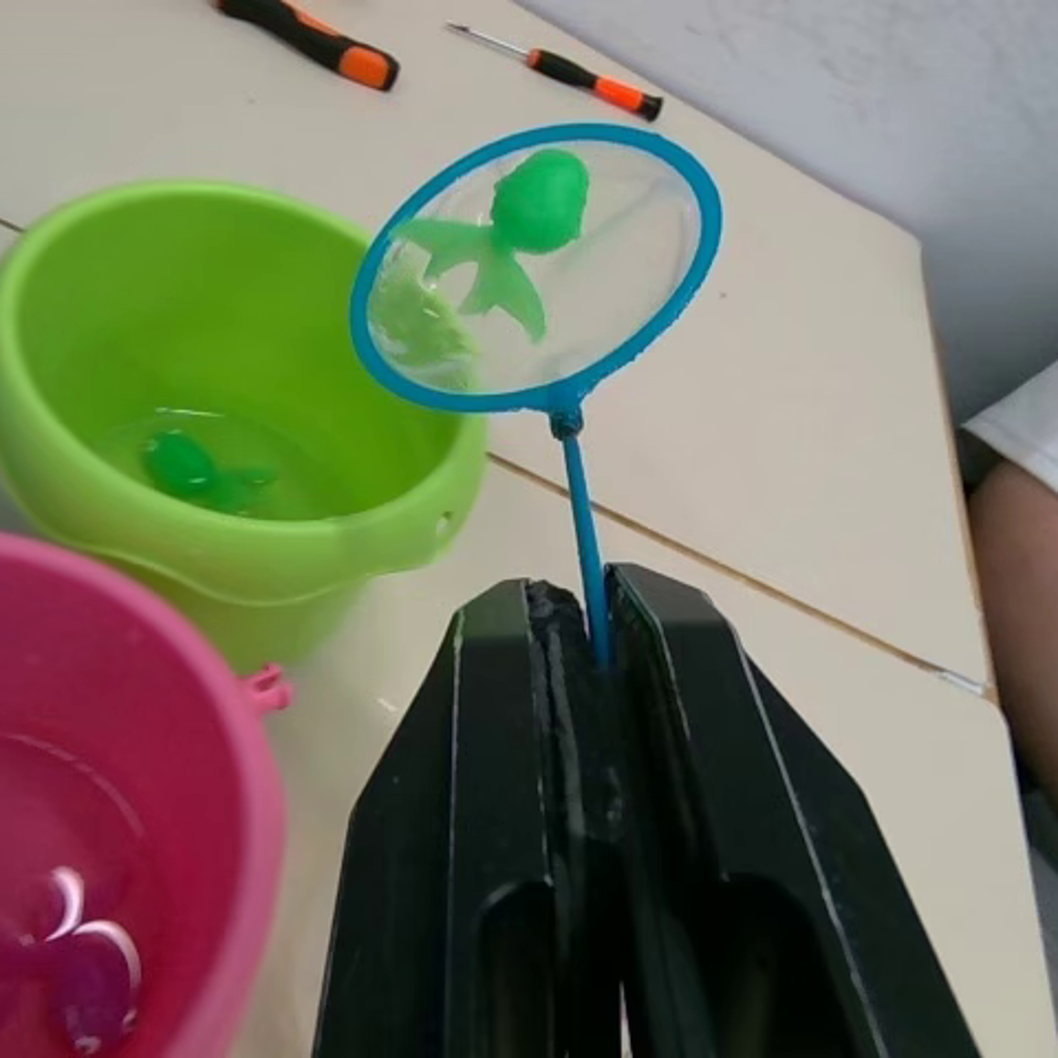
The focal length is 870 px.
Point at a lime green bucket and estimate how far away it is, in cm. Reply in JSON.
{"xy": [223, 422], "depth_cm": 26.1}
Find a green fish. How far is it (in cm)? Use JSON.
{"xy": [512, 232], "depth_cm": 17.8}
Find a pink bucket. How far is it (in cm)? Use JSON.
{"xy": [3, 884], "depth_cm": 17.7}
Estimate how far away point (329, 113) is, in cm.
42.3
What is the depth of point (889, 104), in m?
0.609
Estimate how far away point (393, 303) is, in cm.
18.6
